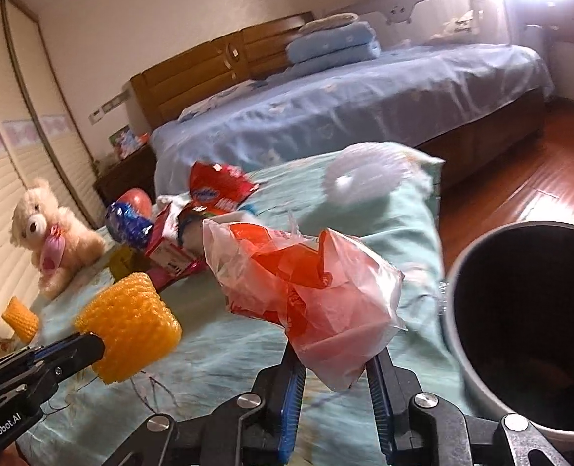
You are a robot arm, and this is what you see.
1. How far is the surface at x=476, y=270 away from the surface at x=351, y=170?
Options: 9 inches | 6 inches
6 inches
2. which is nearer, the surface at x=351, y=170 or the surface at x=81, y=267
Options: the surface at x=81, y=267 | the surface at x=351, y=170
the surface at x=351, y=170
3. How far does the surface at x=476, y=270 lie from the point of view of this shot?
Options: 14 inches | 4 inches | 9 inches | 6 inches
9 inches
4. Along the viewing direction, how far away is the surface at x=345, y=25?
Options: 59 inches | 13 inches | 28 inches | 6 inches
59 inches
5. What depth would a depth sensor at the camera report for the surface at x=340, y=266?
Options: 2 inches | 4 inches | 1 inch
4 inches
6. How far is the surface at x=434, y=433 from me, looking through this camera?
Options: 1 inch | 2 inches
2 inches
